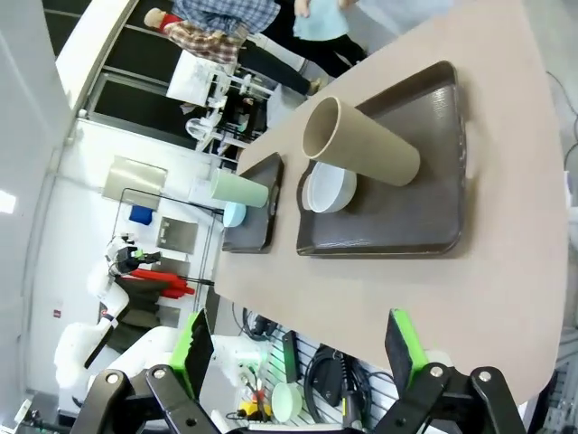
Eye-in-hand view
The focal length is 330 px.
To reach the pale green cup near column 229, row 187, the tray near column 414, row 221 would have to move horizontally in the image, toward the left.
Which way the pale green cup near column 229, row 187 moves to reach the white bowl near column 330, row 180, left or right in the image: right.
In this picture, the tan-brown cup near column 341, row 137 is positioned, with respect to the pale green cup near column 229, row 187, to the right.
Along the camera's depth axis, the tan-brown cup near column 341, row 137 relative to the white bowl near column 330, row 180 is closer.
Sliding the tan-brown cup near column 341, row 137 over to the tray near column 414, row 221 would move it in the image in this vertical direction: down.
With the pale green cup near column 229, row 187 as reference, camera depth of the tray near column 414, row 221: closer.
